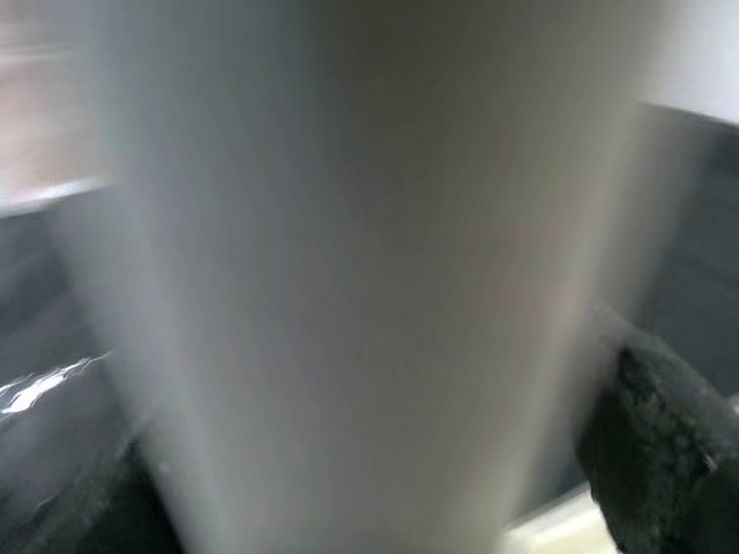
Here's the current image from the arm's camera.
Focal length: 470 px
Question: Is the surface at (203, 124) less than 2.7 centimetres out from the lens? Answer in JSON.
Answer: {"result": false}

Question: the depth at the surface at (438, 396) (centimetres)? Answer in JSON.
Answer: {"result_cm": 6.1}

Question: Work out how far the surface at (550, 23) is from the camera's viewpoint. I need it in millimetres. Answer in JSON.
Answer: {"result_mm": 42}

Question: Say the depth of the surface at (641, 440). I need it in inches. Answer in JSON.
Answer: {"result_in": 2.5}

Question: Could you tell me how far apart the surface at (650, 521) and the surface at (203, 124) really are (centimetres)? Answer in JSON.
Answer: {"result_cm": 7.5}

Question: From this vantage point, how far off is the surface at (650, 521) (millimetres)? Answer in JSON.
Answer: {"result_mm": 64}

